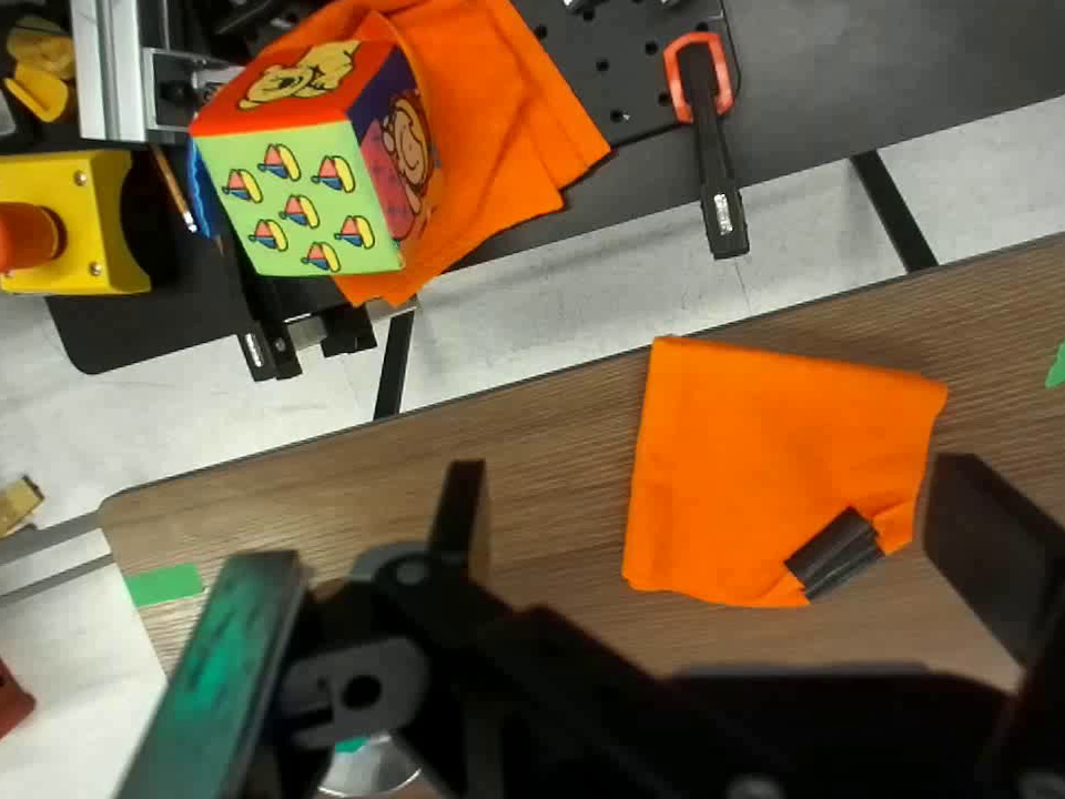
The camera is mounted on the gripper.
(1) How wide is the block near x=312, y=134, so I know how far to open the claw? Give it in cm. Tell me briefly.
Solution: Side to side, the width of the block near x=312, y=134 is about 10 centimetres.
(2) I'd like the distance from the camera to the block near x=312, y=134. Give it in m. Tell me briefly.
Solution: The z-distance from the camera to the block near x=312, y=134 is 0.33 metres.
